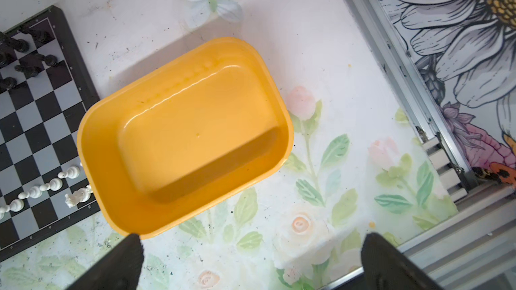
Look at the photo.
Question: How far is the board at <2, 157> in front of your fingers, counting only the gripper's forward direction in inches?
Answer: Close to 8.3 inches.

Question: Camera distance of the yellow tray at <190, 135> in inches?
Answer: 12.9 inches.

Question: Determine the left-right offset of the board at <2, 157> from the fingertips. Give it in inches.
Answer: Maybe 14.2 inches left.

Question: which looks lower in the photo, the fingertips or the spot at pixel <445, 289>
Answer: In the photo, the spot at pixel <445, 289> appears lower than the fingertips.

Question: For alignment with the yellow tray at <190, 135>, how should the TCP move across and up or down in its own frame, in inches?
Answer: Move 3.4 inches left and 3.3 inches down.

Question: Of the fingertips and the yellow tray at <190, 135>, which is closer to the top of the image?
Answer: The yellow tray at <190, 135> is closer to the top edge than the fingertips.

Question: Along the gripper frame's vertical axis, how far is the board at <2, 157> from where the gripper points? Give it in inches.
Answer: Shift 4.3 inches down.

